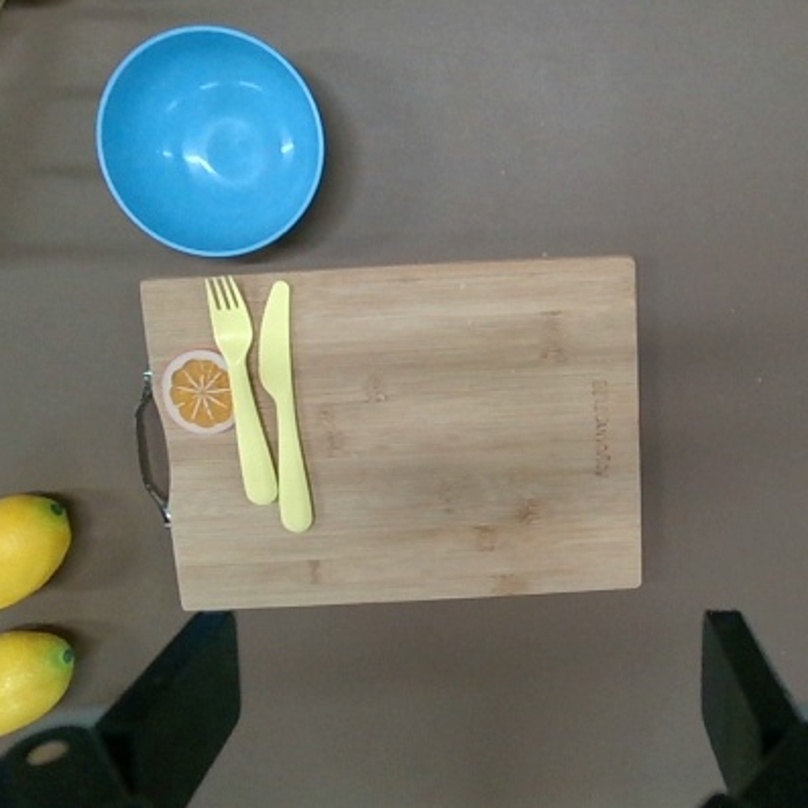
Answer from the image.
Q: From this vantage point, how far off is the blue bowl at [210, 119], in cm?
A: 49.9 centimetres
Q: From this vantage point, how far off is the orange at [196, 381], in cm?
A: 52.8 centimetres
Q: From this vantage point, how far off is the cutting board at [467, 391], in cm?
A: 53.7 centimetres
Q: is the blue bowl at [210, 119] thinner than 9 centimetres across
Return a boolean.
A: false
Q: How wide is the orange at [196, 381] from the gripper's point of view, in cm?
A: 4.6 centimetres
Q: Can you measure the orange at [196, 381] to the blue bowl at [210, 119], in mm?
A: 172 millimetres
